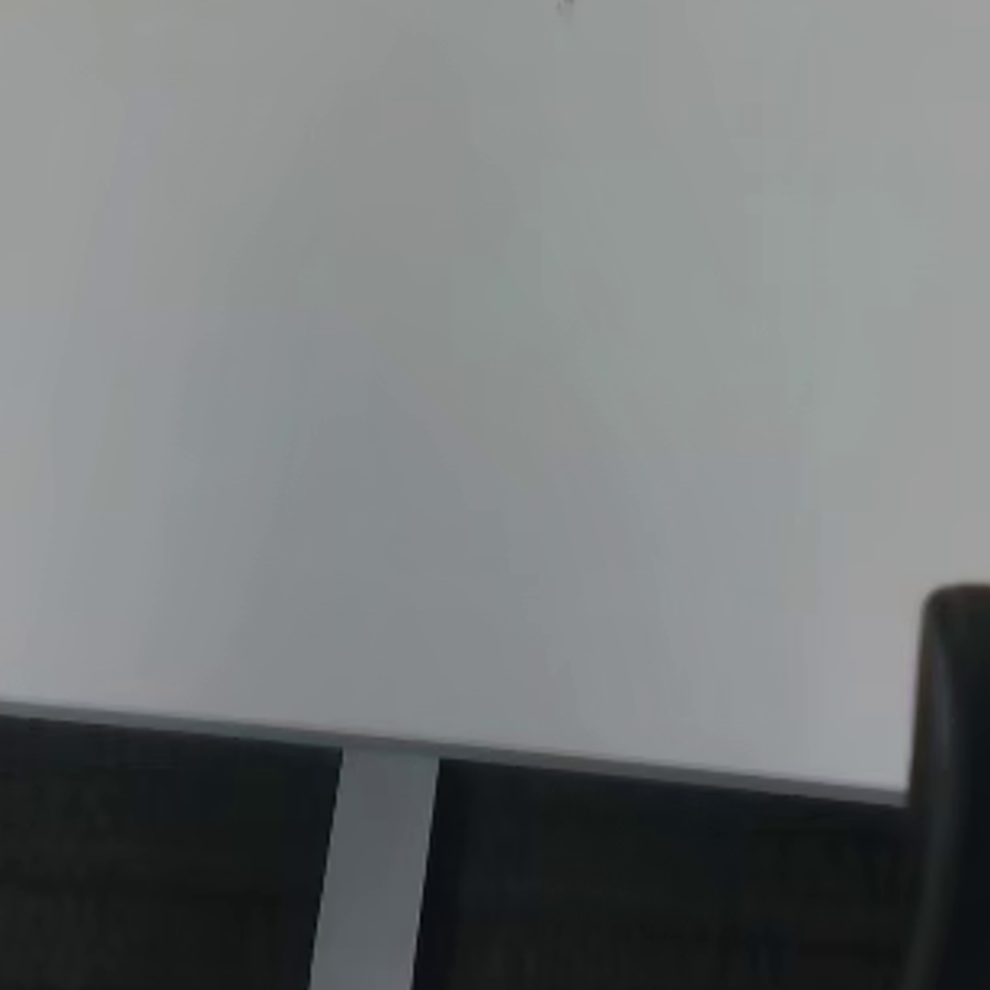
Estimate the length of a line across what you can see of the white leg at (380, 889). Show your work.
True size: about 5.7 cm
Opposite edges: (324, 882), (420, 894)
Apparent size = sqrt((420 - 324)^2 + (894 - 882)^2) = 97 px
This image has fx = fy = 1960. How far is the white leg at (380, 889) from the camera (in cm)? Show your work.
Distance = focal length * true size / apparent size = 1960 * 5.7 / 97 = 115.2 cm
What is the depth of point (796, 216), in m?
0.527
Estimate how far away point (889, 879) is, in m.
1.187
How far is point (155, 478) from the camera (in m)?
0.496
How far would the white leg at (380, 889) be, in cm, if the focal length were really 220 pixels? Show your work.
Distance = focal length * true size / apparent size = 220 * 5.7 / 97 = 12.9 cm
